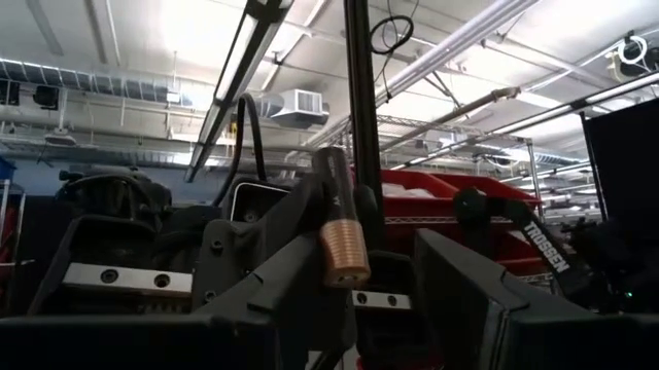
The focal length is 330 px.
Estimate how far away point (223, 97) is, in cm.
279.0
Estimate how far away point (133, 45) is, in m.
3.070
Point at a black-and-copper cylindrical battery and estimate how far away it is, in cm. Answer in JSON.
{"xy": [342, 234], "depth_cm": 10.3}
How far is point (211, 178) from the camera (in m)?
4.683
